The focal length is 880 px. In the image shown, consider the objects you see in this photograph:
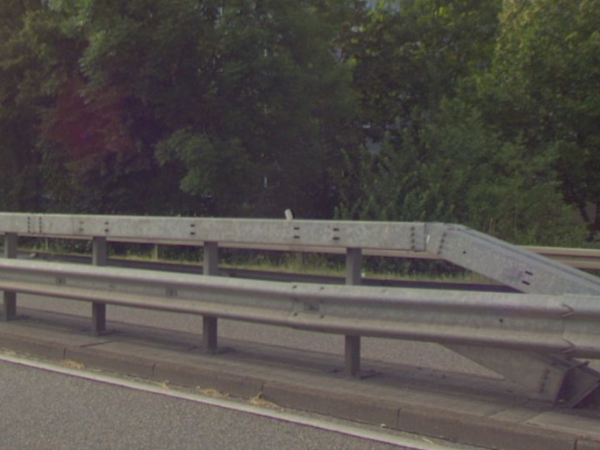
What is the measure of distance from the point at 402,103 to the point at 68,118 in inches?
691

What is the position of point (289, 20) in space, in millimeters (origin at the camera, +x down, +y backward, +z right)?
(-4838, -21171, -299)

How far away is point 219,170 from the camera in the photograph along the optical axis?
21430mm

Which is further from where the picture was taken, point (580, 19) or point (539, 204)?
point (580, 19)

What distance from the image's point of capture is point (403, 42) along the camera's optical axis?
32.0 m

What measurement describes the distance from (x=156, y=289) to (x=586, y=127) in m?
19.3

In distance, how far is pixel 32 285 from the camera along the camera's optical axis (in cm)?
775

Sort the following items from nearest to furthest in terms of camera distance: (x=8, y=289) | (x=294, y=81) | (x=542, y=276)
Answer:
(x=542, y=276)
(x=8, y=289)
(x=294, y=81)

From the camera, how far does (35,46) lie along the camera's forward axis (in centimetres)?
2252

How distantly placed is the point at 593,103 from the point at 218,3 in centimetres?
1085

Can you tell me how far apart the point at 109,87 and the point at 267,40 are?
166 inches

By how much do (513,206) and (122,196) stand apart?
10.8 metres

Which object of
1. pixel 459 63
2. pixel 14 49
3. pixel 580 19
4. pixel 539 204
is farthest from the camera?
pixel 459 63

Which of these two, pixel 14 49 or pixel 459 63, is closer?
pixel 14 49

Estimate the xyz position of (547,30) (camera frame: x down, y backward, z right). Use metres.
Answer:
(-5.23, -24.87, 6.70)

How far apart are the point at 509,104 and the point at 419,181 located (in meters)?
5.68

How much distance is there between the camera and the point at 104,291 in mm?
7252

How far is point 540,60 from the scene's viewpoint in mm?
23987

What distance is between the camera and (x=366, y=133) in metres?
33.6

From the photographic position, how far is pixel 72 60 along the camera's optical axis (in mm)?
22790

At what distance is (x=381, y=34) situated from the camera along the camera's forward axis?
31547mm

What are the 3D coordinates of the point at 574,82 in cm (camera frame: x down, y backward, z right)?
(-378, -2471, 730)

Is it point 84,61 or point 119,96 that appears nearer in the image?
point 119,96
